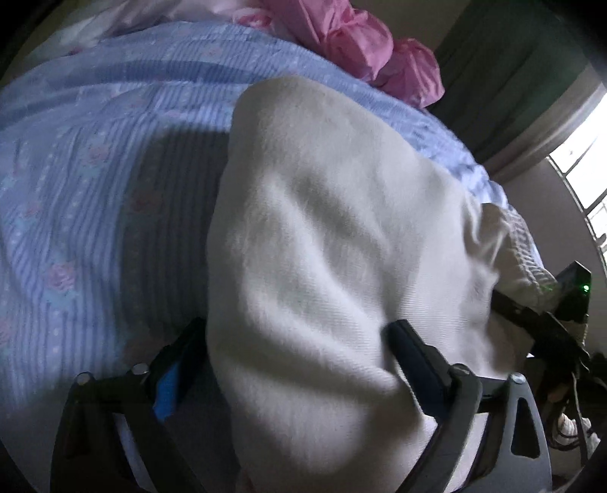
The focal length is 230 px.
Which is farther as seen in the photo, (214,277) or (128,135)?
(128,135)

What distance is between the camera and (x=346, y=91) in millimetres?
279

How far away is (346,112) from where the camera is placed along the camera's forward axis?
10.8 cm

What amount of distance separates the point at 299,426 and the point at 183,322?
65 millimetres

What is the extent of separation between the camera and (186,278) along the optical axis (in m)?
0.096

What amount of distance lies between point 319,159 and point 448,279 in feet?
0.402

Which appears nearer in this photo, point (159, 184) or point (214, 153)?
point (159, 184)

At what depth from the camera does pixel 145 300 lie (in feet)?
0.274

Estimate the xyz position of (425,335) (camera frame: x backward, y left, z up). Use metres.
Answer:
(-0.119, -0.074, -0.046)

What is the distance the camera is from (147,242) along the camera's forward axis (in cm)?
9.3

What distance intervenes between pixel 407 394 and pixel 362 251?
2.61 inches

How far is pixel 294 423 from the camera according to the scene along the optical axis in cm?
6.2

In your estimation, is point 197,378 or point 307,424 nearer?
point 307,424

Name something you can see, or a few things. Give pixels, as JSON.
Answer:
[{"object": "blue striped bedsheet", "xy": [76, 189]}, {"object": "window", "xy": [584, 182]}, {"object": "green curtain", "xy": [511, 76]}]

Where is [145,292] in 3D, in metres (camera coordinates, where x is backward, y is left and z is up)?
(-0.085, 0.068, -0.015)

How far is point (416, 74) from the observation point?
0.458 meters

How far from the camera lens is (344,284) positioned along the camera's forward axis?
0.301ft

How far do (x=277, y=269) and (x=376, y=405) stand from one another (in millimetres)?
64
